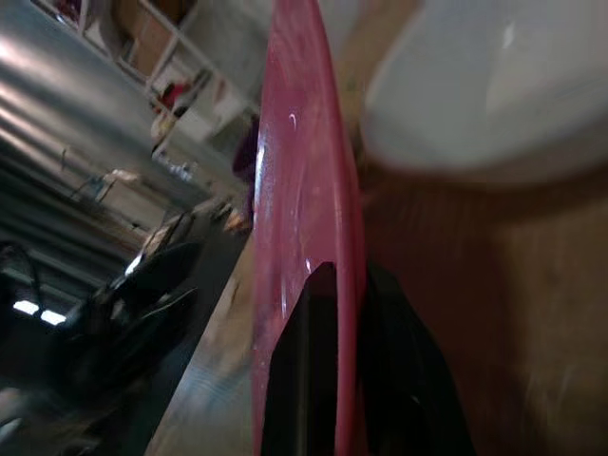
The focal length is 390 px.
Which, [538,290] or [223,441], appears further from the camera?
[223,441]

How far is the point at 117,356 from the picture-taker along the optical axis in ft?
0.78

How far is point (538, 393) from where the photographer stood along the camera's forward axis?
11.0 cm

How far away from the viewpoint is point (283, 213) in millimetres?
186

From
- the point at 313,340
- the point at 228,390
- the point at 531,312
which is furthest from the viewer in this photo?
the point at 228,390

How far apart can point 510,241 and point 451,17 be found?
0.16 metres

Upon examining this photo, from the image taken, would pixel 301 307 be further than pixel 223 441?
No

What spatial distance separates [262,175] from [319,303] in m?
0.15

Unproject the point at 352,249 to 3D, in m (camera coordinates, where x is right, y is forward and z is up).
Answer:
(0.009, 0.074, -0.005)

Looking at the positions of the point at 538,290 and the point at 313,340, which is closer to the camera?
the point at 313,340

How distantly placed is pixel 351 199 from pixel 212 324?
0.921ft

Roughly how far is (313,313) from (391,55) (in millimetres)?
234

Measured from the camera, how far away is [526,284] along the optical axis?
0.13 metres

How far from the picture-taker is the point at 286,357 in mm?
68

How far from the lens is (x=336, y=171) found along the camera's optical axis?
3.05 inches

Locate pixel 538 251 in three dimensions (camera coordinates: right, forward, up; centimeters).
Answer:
(8.1, 13.1, -1.0)

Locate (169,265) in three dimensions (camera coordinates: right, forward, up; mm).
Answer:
(-93, 264, -31)

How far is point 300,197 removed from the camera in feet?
0.54

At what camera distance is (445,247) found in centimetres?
16.5

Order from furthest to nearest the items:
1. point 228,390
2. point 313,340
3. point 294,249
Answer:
point 228,390 → point 294,249 → point 313,340

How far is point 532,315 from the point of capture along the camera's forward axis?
0.12 m

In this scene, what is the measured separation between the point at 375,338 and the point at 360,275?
0.01 m

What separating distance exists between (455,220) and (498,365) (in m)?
0.07
